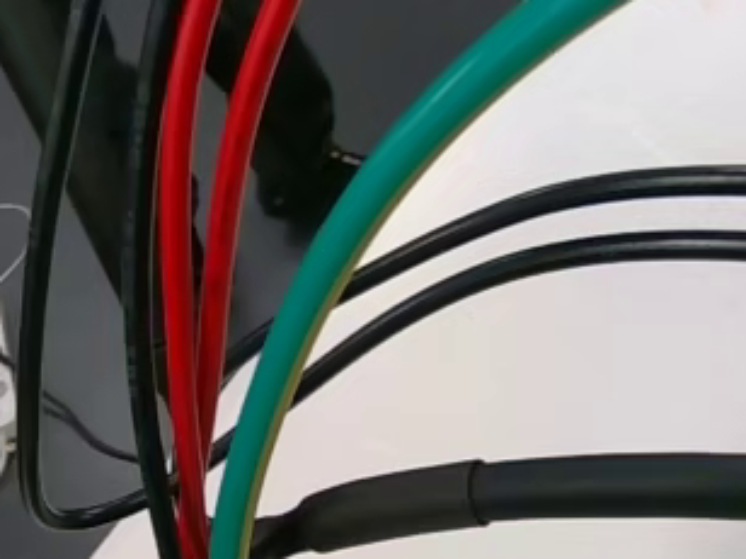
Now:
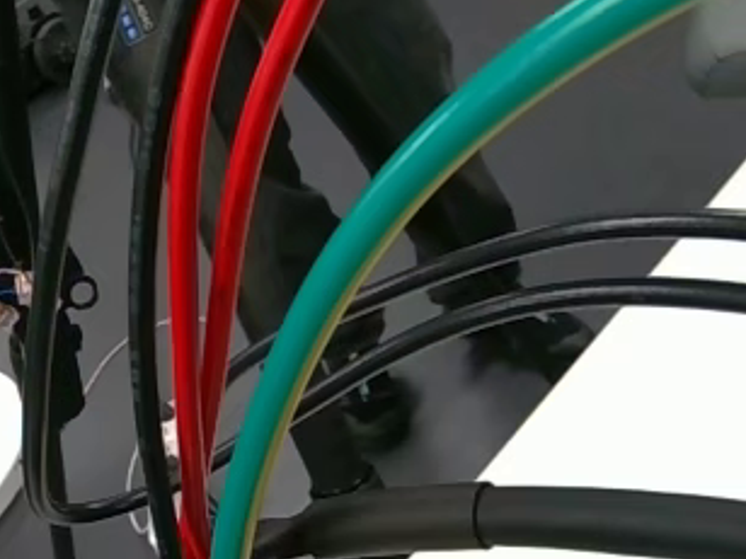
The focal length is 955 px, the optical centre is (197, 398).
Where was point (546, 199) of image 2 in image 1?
[346, 78]
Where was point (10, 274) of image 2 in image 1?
out of view
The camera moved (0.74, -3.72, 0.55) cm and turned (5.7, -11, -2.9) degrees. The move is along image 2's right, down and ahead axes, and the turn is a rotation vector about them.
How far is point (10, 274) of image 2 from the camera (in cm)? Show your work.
In image 1: out of view, so can't triangulate
Depth ≈ 62.9 cm
